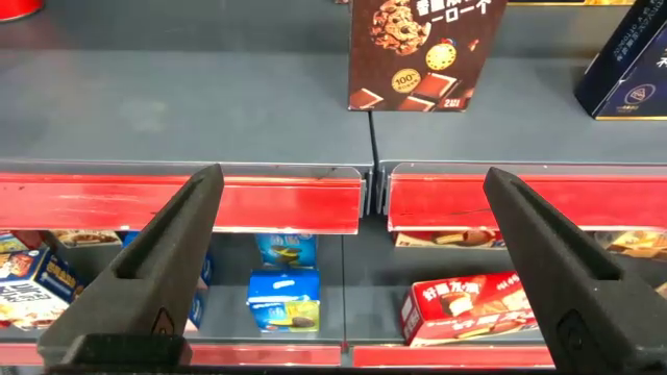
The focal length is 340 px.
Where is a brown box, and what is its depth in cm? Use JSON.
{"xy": [427, 52], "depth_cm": 21.2}
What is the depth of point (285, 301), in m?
0.446
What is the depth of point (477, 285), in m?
0.462
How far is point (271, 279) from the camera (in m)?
0.458
